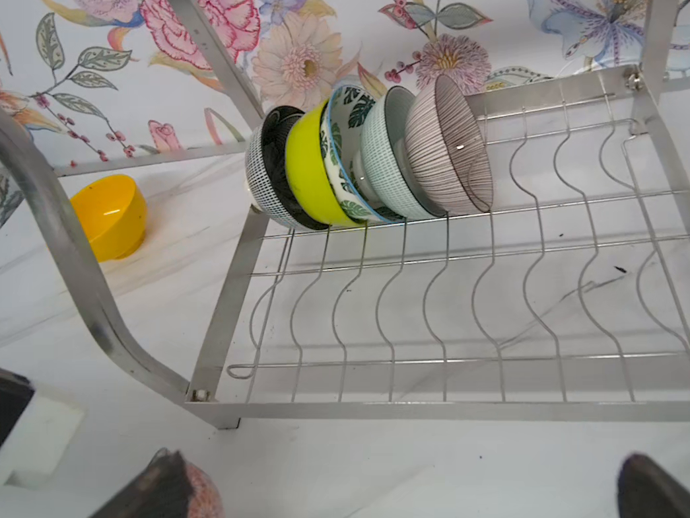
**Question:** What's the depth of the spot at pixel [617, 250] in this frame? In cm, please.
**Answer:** About 34.4 centimetres.

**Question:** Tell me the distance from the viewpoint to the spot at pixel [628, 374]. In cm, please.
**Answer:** That's 29.2 centimetres.

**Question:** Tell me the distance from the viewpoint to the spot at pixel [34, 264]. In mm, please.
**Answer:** 648 millimetres from the camera.

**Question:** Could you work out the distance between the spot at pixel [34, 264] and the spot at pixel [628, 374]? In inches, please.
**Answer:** Straight line: 27.8 inches.

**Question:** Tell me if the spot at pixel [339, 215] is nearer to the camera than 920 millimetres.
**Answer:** yes

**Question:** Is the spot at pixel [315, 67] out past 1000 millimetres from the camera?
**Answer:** no

